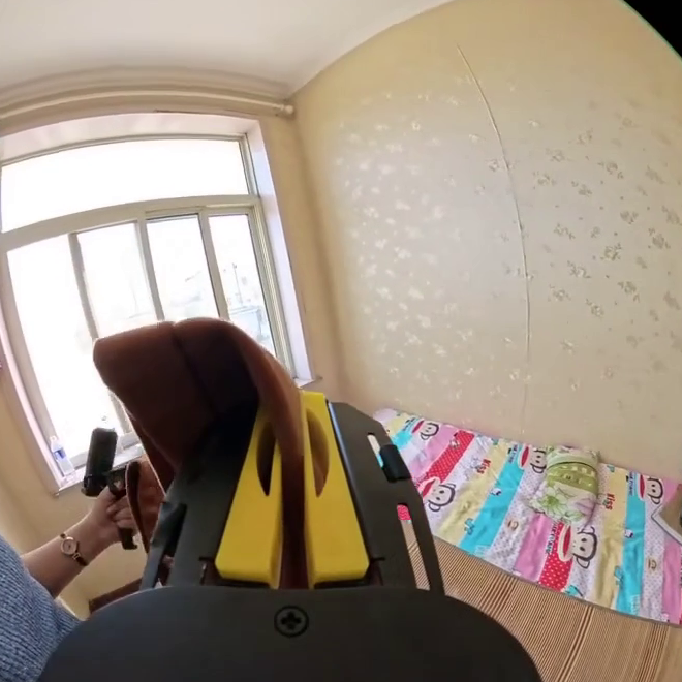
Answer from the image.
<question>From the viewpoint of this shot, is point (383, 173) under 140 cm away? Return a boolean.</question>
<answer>False</answer>
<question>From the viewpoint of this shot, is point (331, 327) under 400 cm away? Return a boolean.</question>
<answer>True</answer>
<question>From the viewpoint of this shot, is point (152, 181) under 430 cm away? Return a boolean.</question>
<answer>True</answer>
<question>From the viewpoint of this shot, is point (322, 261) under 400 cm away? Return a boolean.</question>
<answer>True</answer>
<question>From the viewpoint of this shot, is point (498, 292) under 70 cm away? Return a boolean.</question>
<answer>False</answer>
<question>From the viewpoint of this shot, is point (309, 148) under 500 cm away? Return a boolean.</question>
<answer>True</answer>
